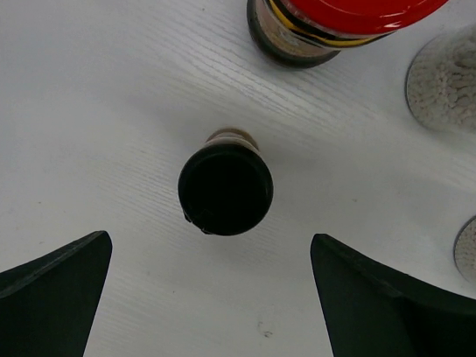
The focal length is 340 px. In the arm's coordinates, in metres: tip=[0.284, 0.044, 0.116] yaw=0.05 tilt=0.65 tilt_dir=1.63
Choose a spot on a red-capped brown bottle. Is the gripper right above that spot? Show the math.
Red-capped brown bottle: pixel (331, 24)
Going straight down, the gripper lands at: (210, 239)
Offset right in the picture ≈ 0.037 m
Offset up in the picture ≈ 0.078 m
Picture right, in the arm's axes = (cos(yaw), sin(yaw)) = (cos(0.05), sin(0.05)) = (0.999, 0.050)
Picture up, in the arm's axes = (-sin(yaw), cos(yaw)) = (-0.050, 0.999)
Move = offset right · picture right + offset up · picture up = 0.037 · (0.999, 0.050) + 0.078 · (-0.050, 0.999) = (0.033, 0.080) m
Target = tip + move = (0.284, 0.044) + (0.033, 0.080) = (0.317, 0.124) m
Length of the move = √(0.033² + 0.080²) = 0.087 m
Lined up (within 0.02 m)? 0.087 ≥ 0.02, so no
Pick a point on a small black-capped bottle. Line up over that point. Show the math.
Small black-capped bottle: pixel (227, 193)
Going straight down, the gripper lands at: (210, 239)
Offset right in the picture ≈ 0.007 m
Offset up in the picture ≈ 0.022 m
Picture right, in the arm's axes = (cos(yaw), sin(yaw)) = (cos(0.05), sin(0.05)) = (0.999, 0.050)
Picture up, in the arm's axes = (-sin(yaw), cos(yaw)) = (-0.050, 0.999)
Move = offset right · picture right + offset up · picture up = 0.007 · (0.999, 0.050) + 0.022 · (-0.050, 0.999) = (0.006, 0.022) m
Target = tip + move = (0.284, 0.044) + (0.006, 0.022) = (0.290, 0.066) m
Length of the move = √(0.006² + 0.022²) = 0.023 m
Lined up before moving (within 0.02 m)? 0.023 ≥ 0.02, so no
